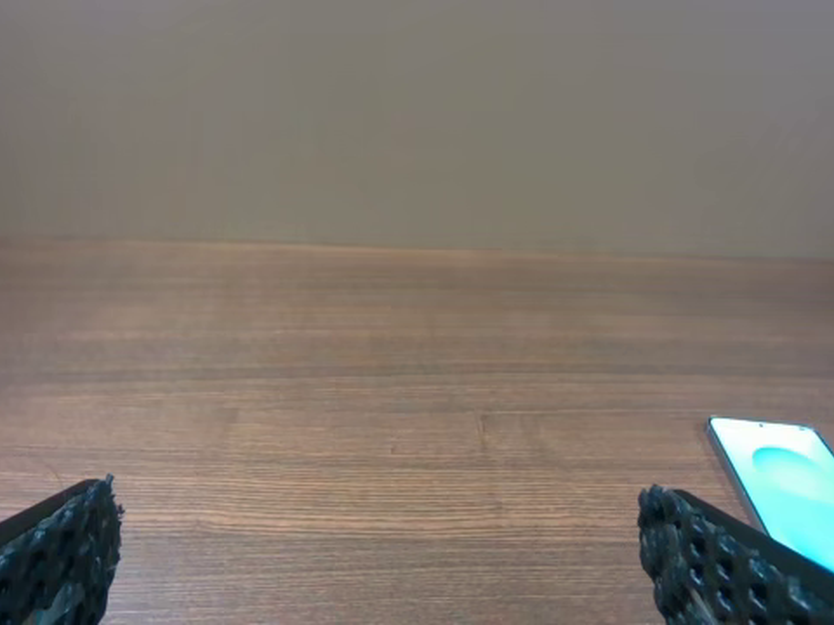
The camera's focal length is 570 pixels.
Q1. How far is the phone near (810,506) in front of your fingers, counting only the gripper's forward direction (inches)? Round it. Answer in a sentence.
A1. Along the gripper's pointing direction, the phone near (810,506) lies ahead of the fingertips by 7 in.

Q2. Is the phone near (810,506) on the left or right of the gripper as seen in the photo? Answer in a sentence.
A2. To reach the phone near (810,506), the hand has to go right.

